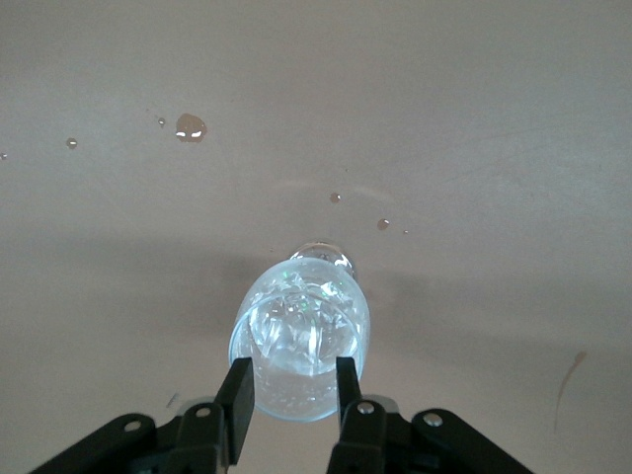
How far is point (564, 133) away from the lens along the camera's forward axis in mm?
346

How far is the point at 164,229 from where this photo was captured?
379 mm

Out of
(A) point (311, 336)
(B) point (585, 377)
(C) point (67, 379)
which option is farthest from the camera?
(C) point (67, 379)

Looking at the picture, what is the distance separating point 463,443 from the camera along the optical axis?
97 mm

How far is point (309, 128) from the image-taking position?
0.361 meters

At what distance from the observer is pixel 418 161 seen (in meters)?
0.357

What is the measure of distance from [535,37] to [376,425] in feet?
1.235

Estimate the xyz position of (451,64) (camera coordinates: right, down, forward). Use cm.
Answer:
(12.2, -15.9, 34.8)

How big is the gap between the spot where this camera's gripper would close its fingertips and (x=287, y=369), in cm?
3.9

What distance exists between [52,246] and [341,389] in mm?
384

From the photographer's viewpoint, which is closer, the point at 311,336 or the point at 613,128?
the point at 311,336

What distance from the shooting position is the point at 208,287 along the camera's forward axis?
38.1cm

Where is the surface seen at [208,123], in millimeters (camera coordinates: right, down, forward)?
(-105, -111, 367)

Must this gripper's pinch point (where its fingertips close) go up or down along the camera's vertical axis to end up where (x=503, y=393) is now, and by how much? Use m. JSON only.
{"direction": "down", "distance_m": 0.092}

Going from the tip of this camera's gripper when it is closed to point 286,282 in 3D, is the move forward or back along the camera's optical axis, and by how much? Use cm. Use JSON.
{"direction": "forward", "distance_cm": 4.4}

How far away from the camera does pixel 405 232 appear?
364mm

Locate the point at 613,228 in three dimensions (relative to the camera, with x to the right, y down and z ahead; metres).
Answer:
(0.274, -0.009, 0.351)

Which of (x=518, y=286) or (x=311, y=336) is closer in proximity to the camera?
(x=311, y=336)

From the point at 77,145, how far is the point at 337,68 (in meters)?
0.267

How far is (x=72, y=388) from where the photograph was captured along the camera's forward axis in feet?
1.316

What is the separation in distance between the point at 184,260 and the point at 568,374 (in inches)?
15.41

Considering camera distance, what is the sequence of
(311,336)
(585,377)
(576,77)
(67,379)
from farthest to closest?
(67,379) > (585,377) > (576,77) > (311,336)

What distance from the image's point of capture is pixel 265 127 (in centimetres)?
36.4

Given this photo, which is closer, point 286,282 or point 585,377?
point 286,282

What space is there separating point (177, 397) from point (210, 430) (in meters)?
0.329

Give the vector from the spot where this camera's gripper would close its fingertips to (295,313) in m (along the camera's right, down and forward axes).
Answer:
(-0.001, -0.020, 0.038)

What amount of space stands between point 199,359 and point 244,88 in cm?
27.3
